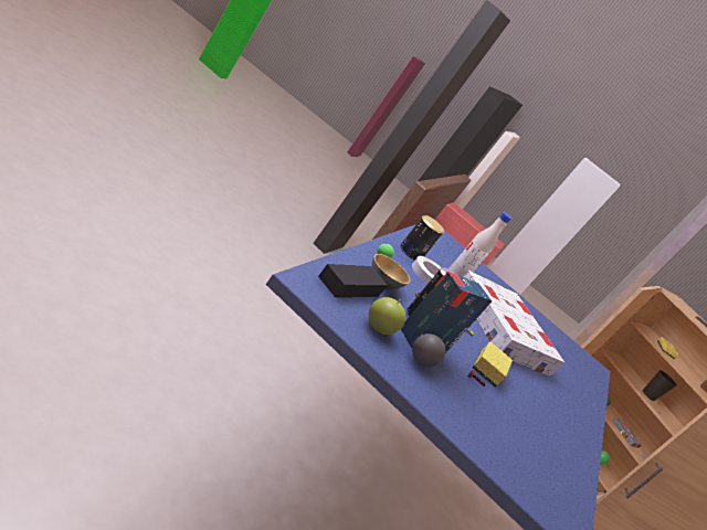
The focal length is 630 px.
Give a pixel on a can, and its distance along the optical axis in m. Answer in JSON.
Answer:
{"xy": [422, 237], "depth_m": 1.708}

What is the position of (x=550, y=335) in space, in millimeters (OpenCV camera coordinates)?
(606, 216, 1943)

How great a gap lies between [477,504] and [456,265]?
3.202 ft

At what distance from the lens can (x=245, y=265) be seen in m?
2.610

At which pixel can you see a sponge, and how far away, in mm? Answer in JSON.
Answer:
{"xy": [492, 364], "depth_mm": 1401}

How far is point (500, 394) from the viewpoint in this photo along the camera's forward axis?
139.9cm

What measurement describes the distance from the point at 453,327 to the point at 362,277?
21.8 cm

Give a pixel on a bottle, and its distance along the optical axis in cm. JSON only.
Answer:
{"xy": [479, 247], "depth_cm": 177.8}

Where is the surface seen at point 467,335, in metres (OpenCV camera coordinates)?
(0.281, 0.172, 1.554)

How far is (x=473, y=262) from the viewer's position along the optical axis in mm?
1796

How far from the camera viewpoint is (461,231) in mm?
2820

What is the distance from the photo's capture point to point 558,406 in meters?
1.538

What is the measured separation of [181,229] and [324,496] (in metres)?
1.230

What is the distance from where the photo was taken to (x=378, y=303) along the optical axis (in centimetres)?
126.6

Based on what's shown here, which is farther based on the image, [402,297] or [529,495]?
[402,297]

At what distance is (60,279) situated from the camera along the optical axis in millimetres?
1897

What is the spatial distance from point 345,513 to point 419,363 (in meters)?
0.788

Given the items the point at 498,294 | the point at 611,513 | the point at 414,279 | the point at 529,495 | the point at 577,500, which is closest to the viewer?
the point at 529,495

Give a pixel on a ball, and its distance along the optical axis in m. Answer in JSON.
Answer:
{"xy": [429, 350], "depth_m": 1.245}

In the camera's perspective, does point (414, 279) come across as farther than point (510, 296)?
No

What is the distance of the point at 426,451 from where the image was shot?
2.336 metres
